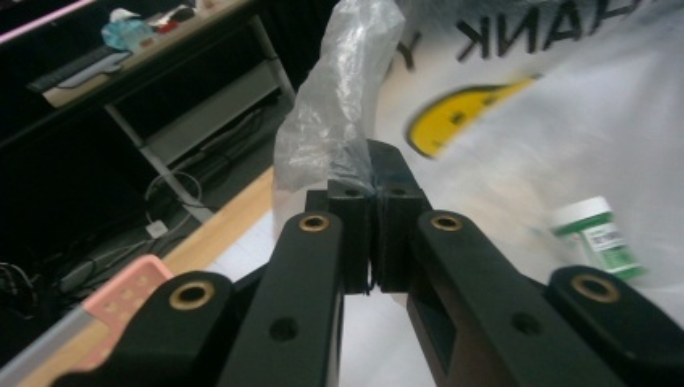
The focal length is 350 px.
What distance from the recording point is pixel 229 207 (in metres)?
0.497

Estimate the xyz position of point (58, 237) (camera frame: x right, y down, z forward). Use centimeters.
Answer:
(-130.6, 20.0, 159.8)

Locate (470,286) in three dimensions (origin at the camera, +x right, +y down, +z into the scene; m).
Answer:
(0.022, 0.016, 0.061)

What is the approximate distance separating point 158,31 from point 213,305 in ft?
4.417

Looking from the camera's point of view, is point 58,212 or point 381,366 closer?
point 381,366

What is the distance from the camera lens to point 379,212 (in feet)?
0.303

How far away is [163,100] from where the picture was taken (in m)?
1.516

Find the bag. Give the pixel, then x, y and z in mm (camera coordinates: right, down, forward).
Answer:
(342, 104), at (0, -32, 125)

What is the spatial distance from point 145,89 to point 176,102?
0.142 metres

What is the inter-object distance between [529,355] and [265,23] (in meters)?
1.895

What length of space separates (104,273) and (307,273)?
1.859 meters

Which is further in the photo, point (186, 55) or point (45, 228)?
point (45, 228)

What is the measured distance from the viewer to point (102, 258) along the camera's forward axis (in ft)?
5.358

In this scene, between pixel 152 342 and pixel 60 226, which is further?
pixel 60 226

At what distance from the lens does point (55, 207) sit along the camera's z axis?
4.936 feet

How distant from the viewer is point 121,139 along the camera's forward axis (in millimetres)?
1422

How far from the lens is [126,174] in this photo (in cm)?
152.5

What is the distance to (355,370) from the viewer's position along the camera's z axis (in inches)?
10.46
